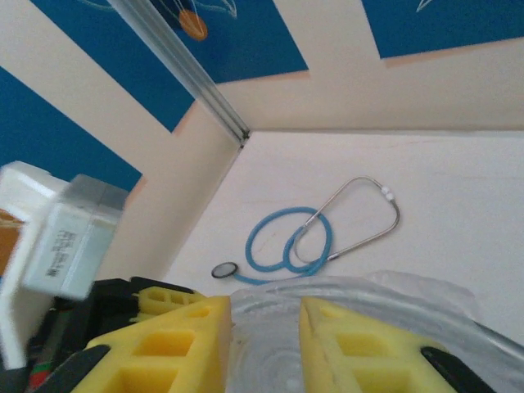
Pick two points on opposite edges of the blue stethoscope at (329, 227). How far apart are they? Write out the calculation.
Actual size ≈ 25.2 cm
Edges: (248, 263), (395, 199)
Size in pixels = √((395 − 248)² + (263 − 199)²) = 160 px
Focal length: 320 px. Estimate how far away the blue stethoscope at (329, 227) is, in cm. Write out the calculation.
Depth = focal length × actual size / size in pixels = 320 × 25.2 / 160 = 50.4 cm
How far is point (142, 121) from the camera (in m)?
0.637
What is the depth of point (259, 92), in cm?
65.9
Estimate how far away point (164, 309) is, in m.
0.176
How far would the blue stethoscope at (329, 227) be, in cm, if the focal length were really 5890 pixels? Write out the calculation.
Depth = focal length × actual size / size in pixels = 5890 × 25.2 / 160 = 927.7 cm
